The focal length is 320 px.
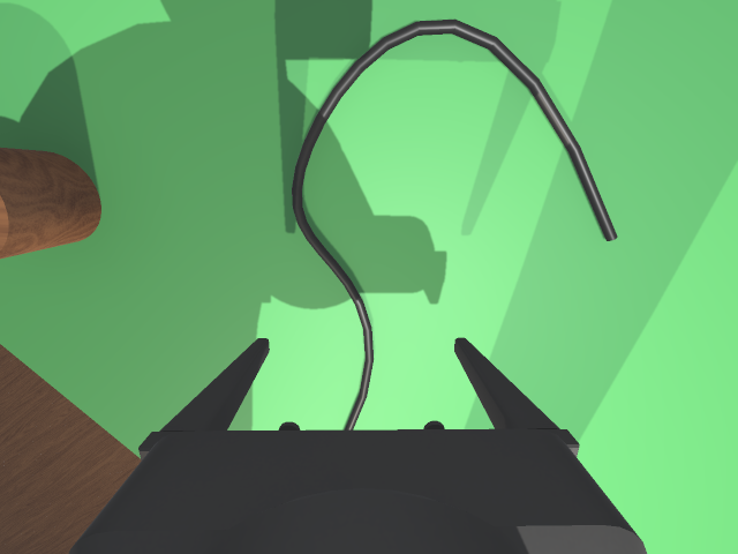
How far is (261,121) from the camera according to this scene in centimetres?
14.2

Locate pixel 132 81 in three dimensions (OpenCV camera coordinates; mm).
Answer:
(-103, -85, 137)

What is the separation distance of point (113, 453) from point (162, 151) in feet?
5.42

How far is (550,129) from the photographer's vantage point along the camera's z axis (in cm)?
14.5

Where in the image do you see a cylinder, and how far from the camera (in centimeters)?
(44, 202), 12.5 centimeters

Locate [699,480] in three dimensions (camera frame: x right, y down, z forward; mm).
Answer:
(221, 136, 211)

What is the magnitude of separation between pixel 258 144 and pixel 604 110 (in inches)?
6.21

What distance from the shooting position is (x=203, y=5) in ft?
0.42

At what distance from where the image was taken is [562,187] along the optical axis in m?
0.15

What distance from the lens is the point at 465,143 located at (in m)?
0.15

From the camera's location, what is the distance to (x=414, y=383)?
185mm

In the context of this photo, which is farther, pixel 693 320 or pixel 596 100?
pixel 693 320

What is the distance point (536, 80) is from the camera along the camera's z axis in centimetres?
13.5

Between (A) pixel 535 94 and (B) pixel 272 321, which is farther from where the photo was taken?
(B) pixel 272 321

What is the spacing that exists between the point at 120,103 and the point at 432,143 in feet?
0.46

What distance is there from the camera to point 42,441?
4.103 ft

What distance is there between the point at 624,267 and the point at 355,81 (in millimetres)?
163

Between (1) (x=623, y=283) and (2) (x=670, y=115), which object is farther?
(1) (x=623, y=283)
